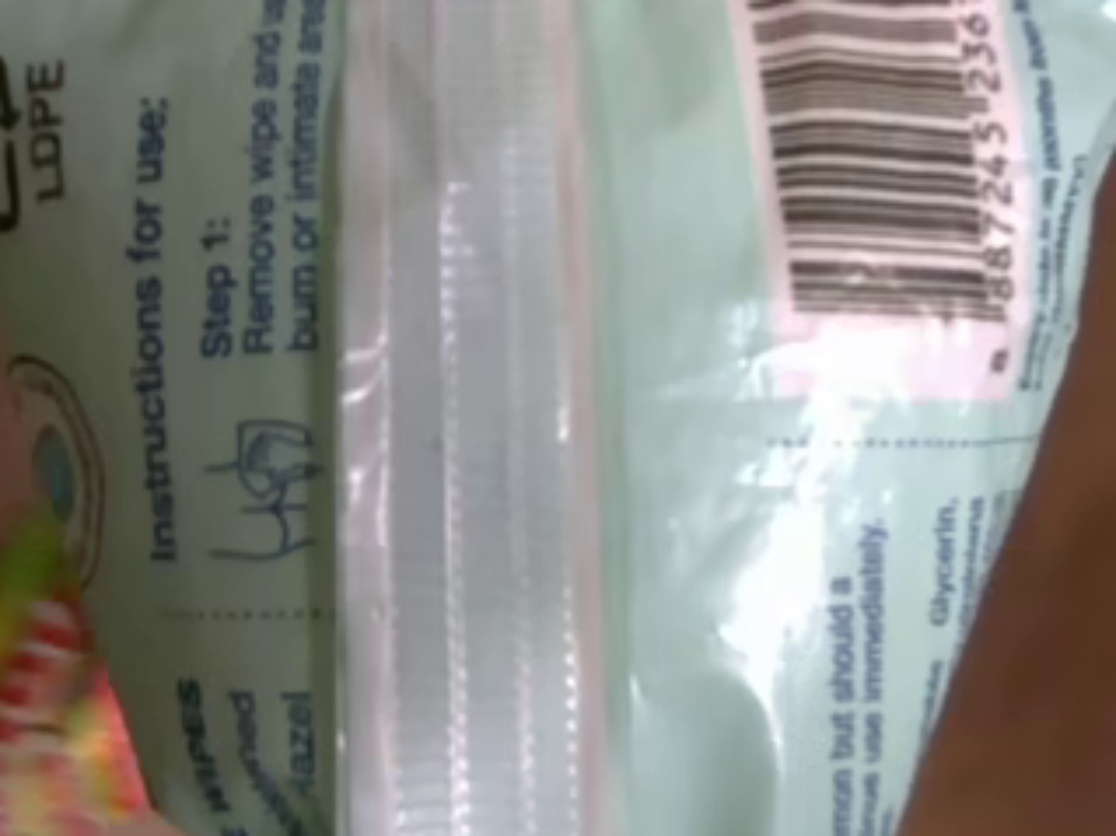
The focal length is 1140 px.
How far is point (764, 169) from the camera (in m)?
0.069
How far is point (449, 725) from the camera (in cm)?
6.2
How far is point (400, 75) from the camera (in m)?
0.067
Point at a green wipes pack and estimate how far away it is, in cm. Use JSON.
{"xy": [746, 71], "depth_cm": 7.0}
